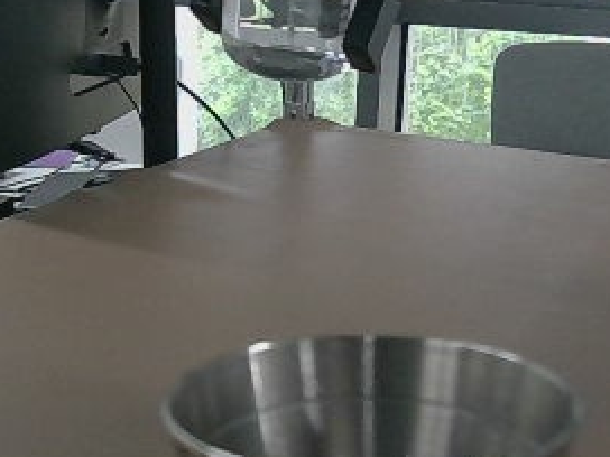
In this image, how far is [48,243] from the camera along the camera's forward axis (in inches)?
34.70

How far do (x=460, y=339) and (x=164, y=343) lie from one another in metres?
0.199

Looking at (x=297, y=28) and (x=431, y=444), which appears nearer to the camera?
(x=431, y=444)

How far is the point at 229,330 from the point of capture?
0.712m

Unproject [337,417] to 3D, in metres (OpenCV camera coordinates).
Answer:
(0.005, 0.028, 0.153)

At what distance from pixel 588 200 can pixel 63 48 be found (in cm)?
56.8

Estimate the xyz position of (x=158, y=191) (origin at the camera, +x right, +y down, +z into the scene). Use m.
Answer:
(-0.149, -0.038, 1.056)

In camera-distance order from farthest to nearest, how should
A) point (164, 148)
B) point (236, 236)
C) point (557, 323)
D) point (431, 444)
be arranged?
point (164, 148), point (236, 236), point (557, 323), point (431, 444)

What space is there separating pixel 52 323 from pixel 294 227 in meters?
0.302

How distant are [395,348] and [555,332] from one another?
0.600 m

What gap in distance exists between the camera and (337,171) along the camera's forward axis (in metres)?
1.159

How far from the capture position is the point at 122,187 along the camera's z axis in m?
1.060

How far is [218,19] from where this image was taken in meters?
0.336

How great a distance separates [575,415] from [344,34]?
0.674ft

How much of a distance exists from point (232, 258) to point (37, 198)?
41.3 centimetres

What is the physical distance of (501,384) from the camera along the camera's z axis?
151 mm

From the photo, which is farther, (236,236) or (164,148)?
(164,148)

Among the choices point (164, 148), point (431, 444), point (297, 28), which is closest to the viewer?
point (431, 444)

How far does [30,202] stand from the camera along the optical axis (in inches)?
45.88

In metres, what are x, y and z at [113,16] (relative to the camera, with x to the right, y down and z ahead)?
(-0.223, -0.246, 1.203)

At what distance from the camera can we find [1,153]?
982 mm

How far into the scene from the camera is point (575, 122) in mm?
2265
